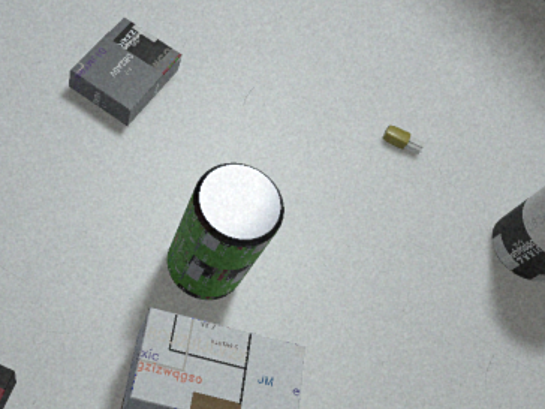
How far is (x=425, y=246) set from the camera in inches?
26.67

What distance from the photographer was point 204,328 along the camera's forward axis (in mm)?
502

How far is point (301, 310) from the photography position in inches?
24.13

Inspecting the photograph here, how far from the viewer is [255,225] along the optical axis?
49.6 cm

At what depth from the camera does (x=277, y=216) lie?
504 mm

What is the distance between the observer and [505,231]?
26.67 inches

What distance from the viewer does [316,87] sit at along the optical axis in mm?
726

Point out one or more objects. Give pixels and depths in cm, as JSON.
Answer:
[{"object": "box", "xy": [125, 71], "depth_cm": 63.8}, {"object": "can", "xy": [223, 229], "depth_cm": 48.7}]

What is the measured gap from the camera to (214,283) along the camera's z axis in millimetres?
553
